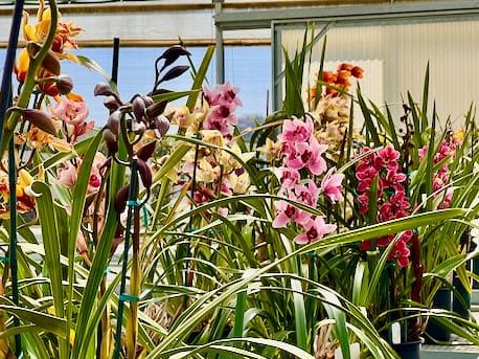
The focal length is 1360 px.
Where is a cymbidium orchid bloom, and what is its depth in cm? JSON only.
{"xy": [303, 180], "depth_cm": 354.7}
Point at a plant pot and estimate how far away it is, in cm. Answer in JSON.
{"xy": [432, 323], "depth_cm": 439.5}
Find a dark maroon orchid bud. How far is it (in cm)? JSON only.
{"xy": [38, 119], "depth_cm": 201.9}
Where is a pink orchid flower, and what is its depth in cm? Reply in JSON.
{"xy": [73, 172], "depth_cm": 284.2}
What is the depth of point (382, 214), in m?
3.864
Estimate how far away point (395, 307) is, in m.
4.014
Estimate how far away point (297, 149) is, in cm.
352.7
